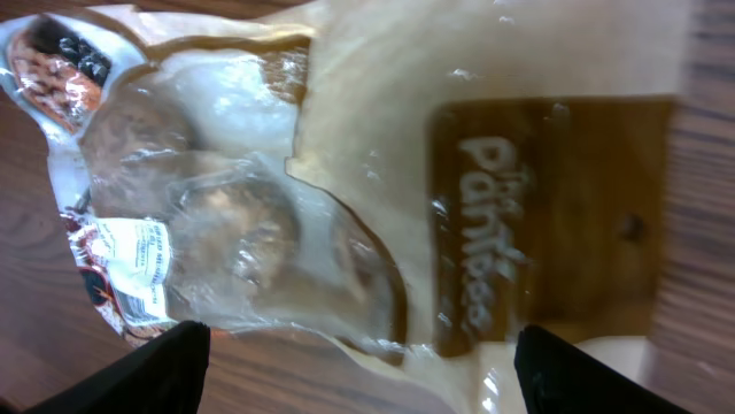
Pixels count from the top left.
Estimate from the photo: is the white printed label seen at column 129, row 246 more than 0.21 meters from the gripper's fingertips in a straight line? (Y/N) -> N
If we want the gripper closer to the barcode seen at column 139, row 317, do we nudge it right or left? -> Left
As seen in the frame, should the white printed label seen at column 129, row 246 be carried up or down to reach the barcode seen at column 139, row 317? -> Down
